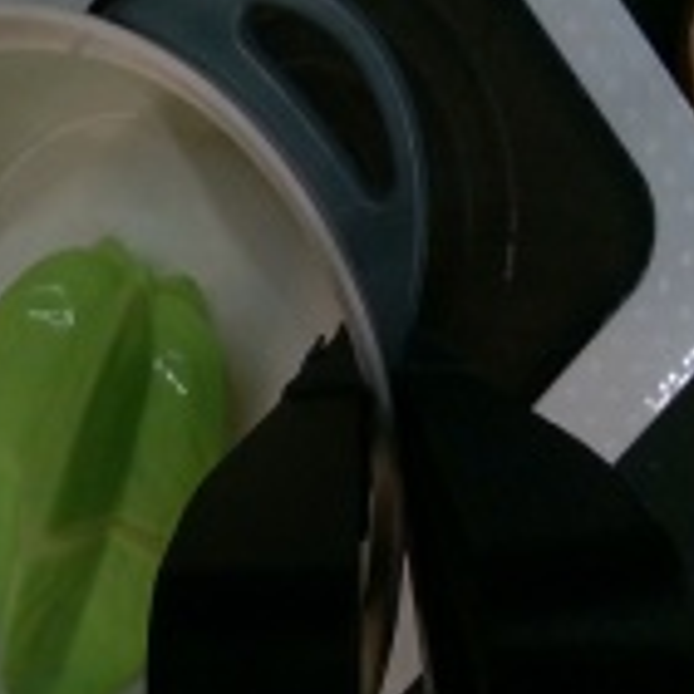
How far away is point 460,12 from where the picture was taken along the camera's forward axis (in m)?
0.164

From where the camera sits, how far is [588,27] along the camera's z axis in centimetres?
16.0

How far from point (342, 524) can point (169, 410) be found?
0.234 ft

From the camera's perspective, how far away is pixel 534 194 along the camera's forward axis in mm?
171

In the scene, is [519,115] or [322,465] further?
[519,115]

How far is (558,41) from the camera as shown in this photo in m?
0.161

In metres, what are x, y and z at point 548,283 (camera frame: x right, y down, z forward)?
(0.045, -0.011, 0.174)

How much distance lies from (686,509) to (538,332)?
70 millimetres

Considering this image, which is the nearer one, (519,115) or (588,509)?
(588,509)

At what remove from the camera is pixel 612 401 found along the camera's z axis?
17.6 cm

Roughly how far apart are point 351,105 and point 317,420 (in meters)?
0.078

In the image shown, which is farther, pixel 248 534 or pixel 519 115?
pixel 519 115

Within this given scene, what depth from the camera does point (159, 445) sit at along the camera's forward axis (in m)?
0.146

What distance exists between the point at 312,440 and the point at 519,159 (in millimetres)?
91

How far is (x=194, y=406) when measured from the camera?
0.145 metres

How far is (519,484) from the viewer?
87 mm

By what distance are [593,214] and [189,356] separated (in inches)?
3.57

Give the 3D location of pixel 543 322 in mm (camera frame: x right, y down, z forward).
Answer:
(44, -4, 176)

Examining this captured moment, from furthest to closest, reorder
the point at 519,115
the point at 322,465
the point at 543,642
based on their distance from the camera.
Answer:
the point at 519,115 > the point at 322,465 > the point at 543,642

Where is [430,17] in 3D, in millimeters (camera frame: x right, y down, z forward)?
(18, -54, 165)

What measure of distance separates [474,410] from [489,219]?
7.6cm

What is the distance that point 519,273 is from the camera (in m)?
0.174

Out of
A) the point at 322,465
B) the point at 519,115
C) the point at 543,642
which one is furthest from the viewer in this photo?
the point at 519,115
